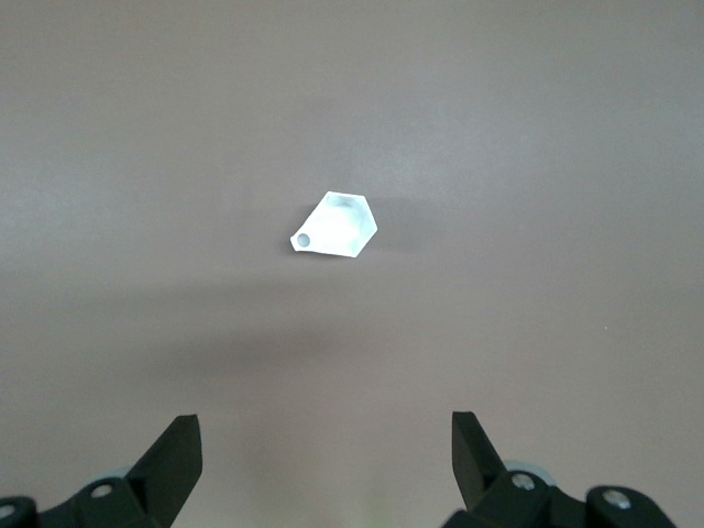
### How far into the scene is the surface at (243,70), counting from the camera?
59 cm

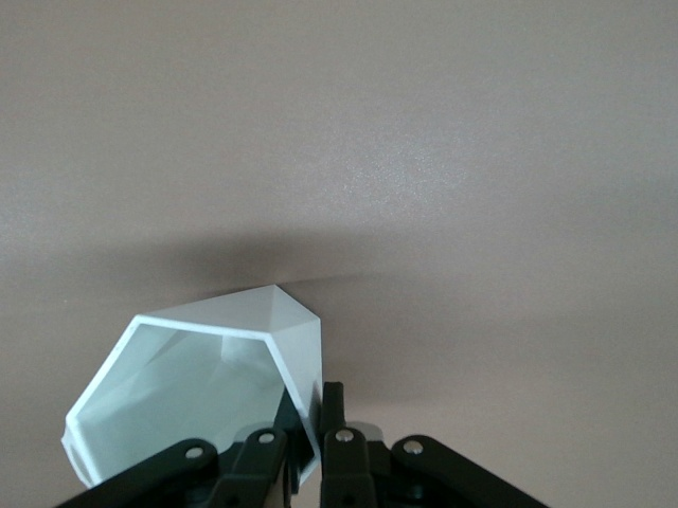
### How far into the scene is the surface at (634,267), counting from the camera?
22 cm

